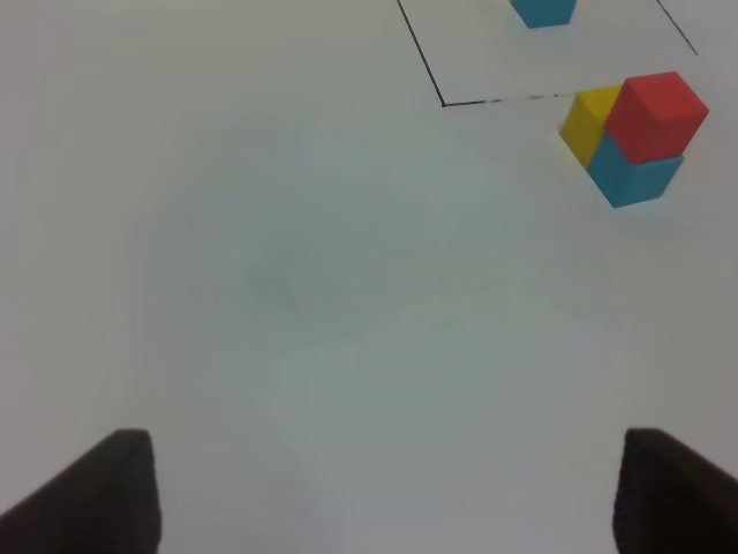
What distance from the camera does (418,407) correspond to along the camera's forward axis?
15.16 inches

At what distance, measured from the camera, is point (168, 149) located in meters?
0.488

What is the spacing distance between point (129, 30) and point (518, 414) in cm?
42.2

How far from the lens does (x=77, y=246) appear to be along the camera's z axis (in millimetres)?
434

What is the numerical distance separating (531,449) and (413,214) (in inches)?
6.76

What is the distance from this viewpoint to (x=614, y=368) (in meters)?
0.408

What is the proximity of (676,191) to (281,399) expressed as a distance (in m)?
0.316

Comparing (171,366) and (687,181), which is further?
(687,181)

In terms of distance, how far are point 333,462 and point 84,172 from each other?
0.852ft

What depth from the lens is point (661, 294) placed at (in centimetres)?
44.2

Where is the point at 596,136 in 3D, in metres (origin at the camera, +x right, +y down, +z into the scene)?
(0.157, -0.094, 0.483)

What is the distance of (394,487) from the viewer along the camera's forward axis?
14.11 inches

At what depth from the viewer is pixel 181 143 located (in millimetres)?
492

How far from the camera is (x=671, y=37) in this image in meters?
0.611

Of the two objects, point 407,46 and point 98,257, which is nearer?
point 98,257

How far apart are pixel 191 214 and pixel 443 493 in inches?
9.25

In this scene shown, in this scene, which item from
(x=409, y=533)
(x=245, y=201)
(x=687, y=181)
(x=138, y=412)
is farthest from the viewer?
(x=687, y=181)

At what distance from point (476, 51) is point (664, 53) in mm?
161

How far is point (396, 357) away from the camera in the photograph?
1.321ft

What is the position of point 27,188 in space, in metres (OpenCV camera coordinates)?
(-0.220, -0.055, 0.459)

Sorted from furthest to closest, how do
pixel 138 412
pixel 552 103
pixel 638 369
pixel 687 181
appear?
pixel 552 103
pixel 687 181
pixel 638 369
pixel 138 412

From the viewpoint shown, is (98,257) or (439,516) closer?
(439,516)

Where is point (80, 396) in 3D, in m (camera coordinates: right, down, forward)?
(-0.152, 0.065, 0.376)
